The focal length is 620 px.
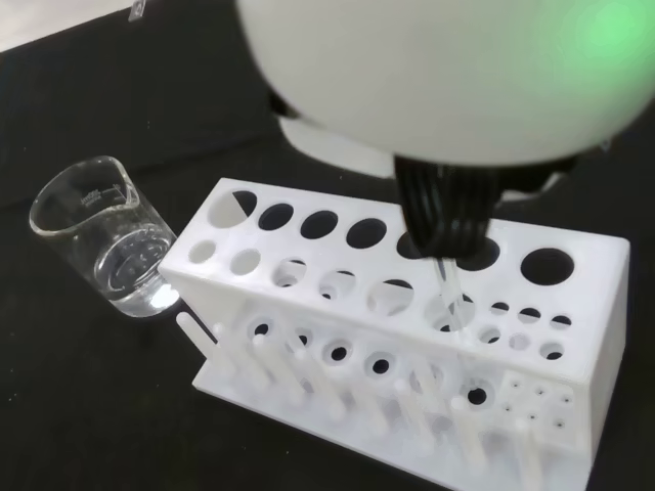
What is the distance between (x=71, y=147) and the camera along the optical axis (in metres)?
0.63

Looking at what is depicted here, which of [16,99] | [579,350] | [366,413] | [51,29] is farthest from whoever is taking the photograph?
[51,29]

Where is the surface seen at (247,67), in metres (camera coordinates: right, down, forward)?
(-0.083, -0.180, 0.627)

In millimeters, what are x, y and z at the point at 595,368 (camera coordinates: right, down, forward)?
(101, 47, 240)

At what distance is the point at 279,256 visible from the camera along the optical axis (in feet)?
1.06

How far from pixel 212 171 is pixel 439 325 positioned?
0.32 meters

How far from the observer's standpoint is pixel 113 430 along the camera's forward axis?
1.312ft

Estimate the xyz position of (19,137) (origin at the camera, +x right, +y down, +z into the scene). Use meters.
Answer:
(-0.333, -0.117, 0.677)

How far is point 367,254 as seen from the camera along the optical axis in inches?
12.03

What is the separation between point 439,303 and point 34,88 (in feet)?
2.12

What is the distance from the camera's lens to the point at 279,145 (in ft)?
1.74

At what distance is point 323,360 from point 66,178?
0.21m

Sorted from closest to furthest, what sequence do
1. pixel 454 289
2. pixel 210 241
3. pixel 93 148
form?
pixel 454 289 < pixel 210 241 < pixel 93 148

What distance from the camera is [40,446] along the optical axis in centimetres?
41.0

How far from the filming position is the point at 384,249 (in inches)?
11.99

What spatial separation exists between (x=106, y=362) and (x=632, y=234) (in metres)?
0.35

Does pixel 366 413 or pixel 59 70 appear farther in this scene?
pixel 59 70

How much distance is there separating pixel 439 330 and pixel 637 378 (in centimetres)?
12.7

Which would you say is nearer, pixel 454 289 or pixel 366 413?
pixel 454 289

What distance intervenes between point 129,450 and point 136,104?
0.38 metres

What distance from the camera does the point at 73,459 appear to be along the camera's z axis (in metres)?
0.40

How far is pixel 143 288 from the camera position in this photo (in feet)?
1.44
